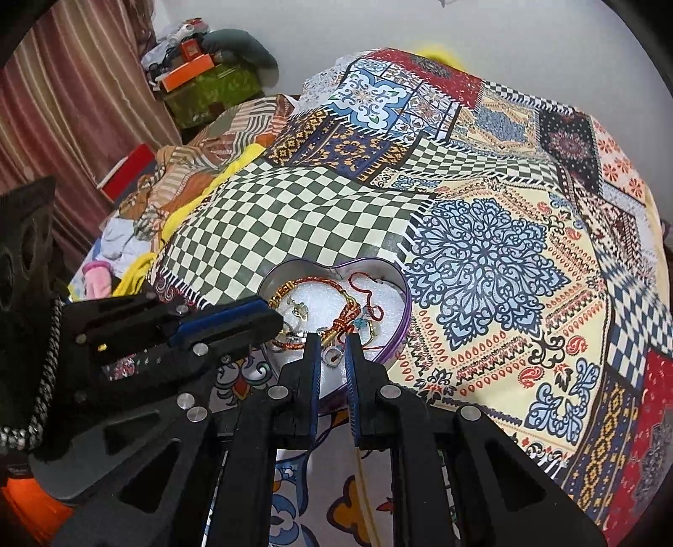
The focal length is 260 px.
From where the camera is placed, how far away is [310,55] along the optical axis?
102.1 cm

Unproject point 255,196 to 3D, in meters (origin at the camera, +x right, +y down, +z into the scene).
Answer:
(-0.075, -0.084, 0.254)

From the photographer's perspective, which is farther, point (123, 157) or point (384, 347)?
point (123, 157)

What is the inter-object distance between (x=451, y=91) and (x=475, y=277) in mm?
451

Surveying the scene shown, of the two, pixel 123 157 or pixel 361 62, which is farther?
pixel 123 157

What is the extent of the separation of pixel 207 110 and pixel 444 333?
1.523 meters

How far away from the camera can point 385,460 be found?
10.6 cm

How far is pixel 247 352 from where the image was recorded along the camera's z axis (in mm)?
120

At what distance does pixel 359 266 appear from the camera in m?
0.169

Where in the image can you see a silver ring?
(332, 357)

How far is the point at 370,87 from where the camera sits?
35.2 centimetres

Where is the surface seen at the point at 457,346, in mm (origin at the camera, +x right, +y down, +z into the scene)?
(82, 44, 147)

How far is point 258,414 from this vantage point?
0.069 metres

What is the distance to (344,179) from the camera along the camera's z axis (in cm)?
27.1

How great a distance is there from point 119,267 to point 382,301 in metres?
0.675

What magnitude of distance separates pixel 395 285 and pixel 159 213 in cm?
67.6

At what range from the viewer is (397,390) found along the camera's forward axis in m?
0.078

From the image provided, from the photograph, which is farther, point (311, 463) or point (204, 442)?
point (311, 463)
